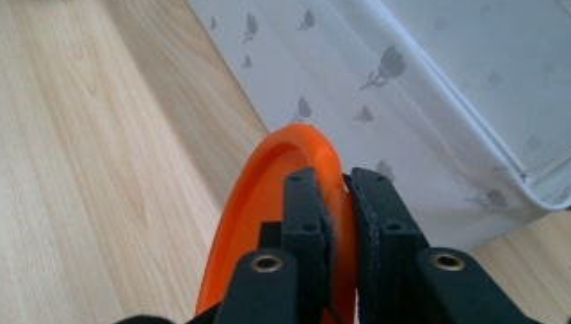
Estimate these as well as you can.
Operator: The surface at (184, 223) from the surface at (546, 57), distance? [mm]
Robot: 409
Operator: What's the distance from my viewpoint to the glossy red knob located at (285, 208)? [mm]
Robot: glossy red knob not found
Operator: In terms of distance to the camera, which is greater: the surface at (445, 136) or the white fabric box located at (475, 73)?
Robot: white fabric box located at (475, 73)
